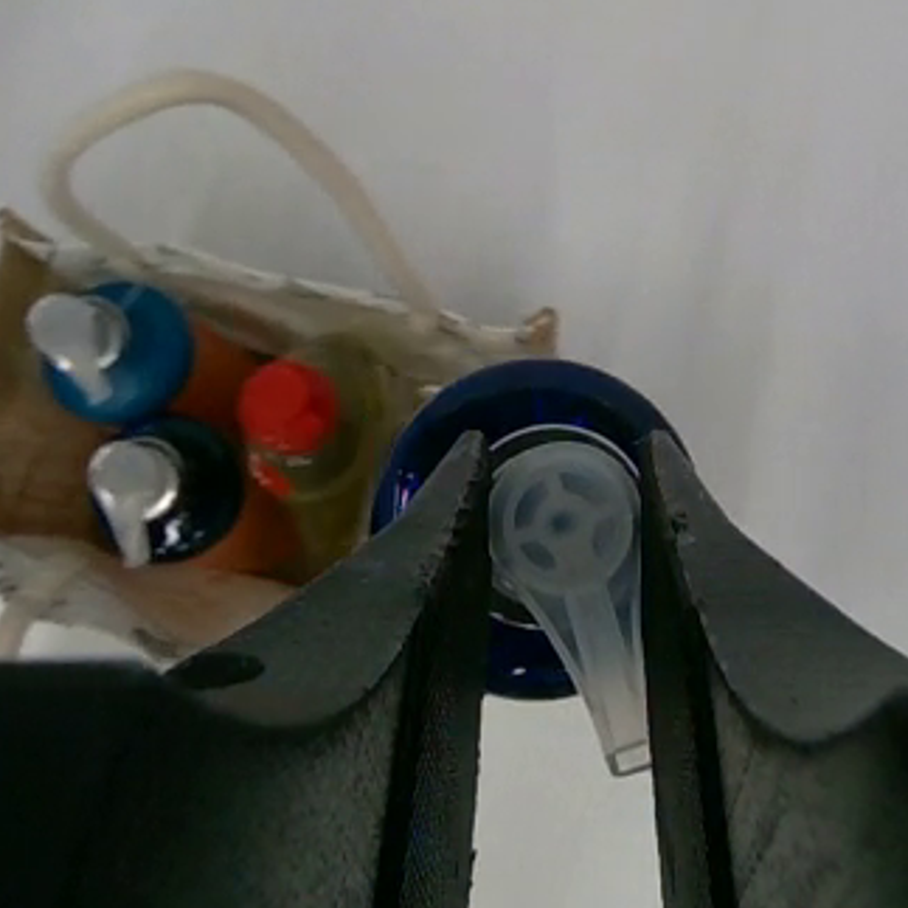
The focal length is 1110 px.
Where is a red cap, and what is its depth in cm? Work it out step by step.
Location: (290, 414)
Opposite edges: (240, 407), (338, 407)
Size in pixels = 338 − 240 = 98 px
Actual size ≈ 3.0 cm
Depth = focal length × actual size ÷ size in pixels = 1110 × 3.0 ÷ 98 = 34.0 cm
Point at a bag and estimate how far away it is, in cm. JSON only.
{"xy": [4, 448], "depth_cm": 42.7}
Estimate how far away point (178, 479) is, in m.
0.382
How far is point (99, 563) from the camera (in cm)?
39.6
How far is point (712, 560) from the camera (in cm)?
9.9
